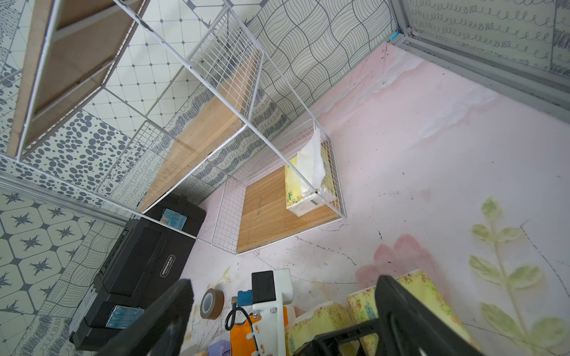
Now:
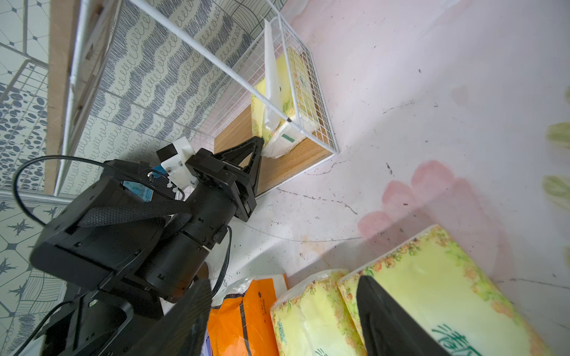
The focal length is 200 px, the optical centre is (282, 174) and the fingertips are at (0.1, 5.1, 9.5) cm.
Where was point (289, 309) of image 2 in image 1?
[300, 328]
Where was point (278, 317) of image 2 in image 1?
[290, 334]
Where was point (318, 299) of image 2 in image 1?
[323, 320]
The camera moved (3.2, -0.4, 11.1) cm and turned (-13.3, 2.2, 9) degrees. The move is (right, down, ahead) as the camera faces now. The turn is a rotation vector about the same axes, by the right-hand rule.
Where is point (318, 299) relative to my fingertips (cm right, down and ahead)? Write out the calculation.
In image 1: (323, 320)
Lens distortion: small
Without the rotation = (323, 320) rotated by (13.3, -2.2, -9) degrees = (327, 251)
Shift in y = 251 - 299 = -48 px
Pixels from centre = 251 - 174 = 77 px
Depth = (focal length * move down - pixels from centre * move ahead) / shift = (200 * (-0.4) - 77 * 11.1) / (-48) = (-80 - 854.7) / (-48) = -934.7 / (-48) = 19.5 cm
Right of the camera: about 3.5 cm
Down from the camera: about 11.4 cm
From the fingertips = (right, down, depth) - fingertips = (3.5, 11.4, 19.5) - (0.1, 5.1, 9.5) = (3.4, 6.3, 10.0) cm
If I closed now, would that point be between the fingertips? no
